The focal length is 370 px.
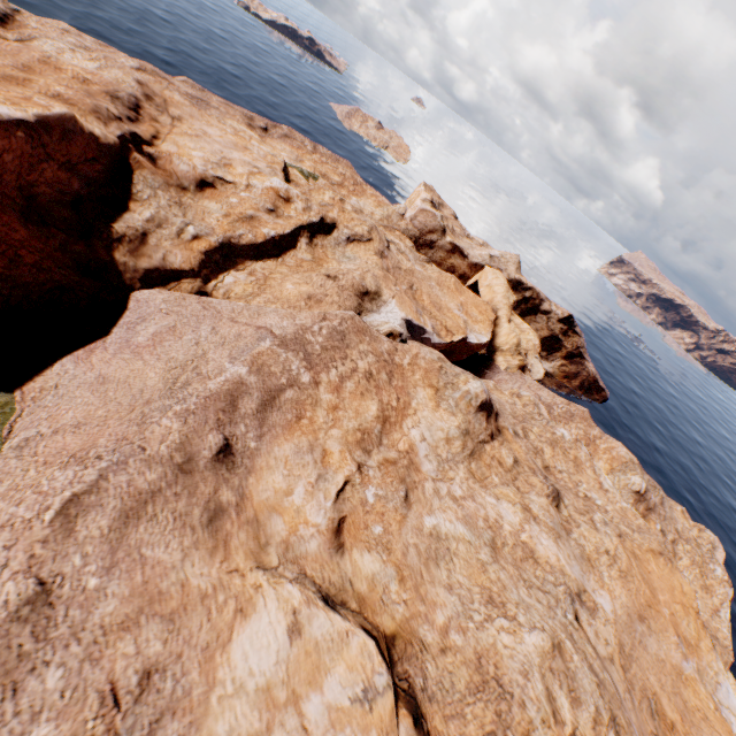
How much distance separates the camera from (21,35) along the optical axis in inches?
1122

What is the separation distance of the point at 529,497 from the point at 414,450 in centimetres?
952

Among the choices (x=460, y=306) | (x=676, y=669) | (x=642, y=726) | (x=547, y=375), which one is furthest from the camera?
(x=547, y=375)

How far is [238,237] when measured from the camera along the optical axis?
2836cm

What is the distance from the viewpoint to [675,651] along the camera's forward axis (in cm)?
2225

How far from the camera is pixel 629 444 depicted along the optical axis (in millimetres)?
66875

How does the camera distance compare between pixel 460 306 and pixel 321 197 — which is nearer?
pixel 321 197

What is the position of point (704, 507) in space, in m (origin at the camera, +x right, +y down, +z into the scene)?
(60.50, 25.13, 66.19)

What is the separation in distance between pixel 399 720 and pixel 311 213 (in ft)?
118

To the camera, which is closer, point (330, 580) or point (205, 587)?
point (205, 587)

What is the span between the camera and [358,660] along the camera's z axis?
1281cm

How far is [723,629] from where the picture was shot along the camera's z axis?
34938 mm

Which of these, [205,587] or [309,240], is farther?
[309,240]

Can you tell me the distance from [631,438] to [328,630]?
76.0m

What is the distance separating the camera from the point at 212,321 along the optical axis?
21.8m

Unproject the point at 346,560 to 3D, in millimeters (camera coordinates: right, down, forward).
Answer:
(-930, 8416, 16078)

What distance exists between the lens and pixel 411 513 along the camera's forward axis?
1994 centimetres

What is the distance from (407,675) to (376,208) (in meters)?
57.7

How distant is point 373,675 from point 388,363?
56.1ft

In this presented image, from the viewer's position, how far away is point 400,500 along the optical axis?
20109 mm

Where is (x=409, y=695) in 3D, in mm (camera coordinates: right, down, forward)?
(1575, 12280, 13812)

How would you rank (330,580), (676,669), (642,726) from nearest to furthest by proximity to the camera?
1. (330,580)
2. (642,726)
3. (676,669)

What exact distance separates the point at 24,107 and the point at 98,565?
20.9 m
